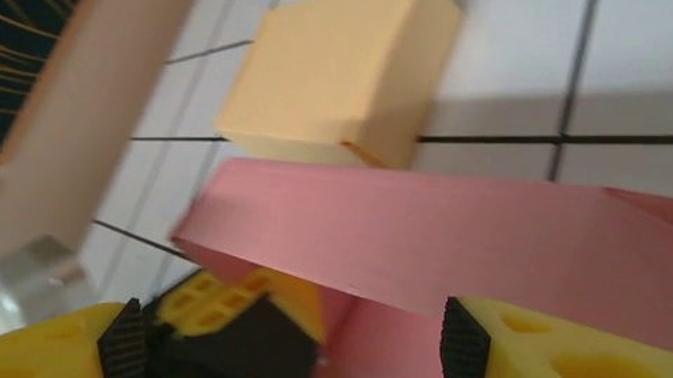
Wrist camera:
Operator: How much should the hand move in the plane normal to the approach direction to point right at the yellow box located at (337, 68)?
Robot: right by 3 cm, down by 4 cm
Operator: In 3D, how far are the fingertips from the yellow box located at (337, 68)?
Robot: 23 cm
